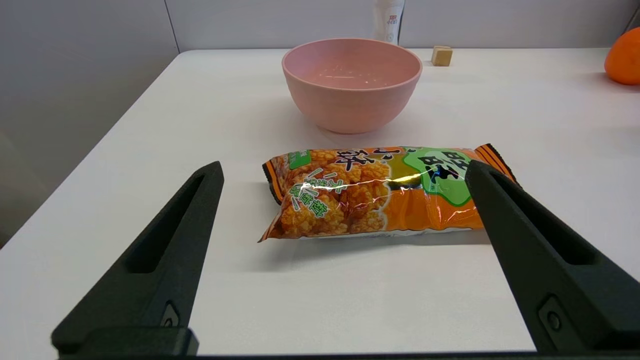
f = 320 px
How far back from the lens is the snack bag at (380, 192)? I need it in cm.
23.3cm
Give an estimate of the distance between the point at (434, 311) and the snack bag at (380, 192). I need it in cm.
8.7cm
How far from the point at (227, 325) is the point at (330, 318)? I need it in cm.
6.5cm
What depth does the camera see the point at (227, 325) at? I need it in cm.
20.2cm
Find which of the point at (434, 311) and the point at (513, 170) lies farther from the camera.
the point at (513, 170)
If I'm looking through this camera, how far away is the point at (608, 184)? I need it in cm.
30.2cm
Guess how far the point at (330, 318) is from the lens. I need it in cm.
20.5cm
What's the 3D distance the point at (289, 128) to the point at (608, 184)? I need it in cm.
32.7cm
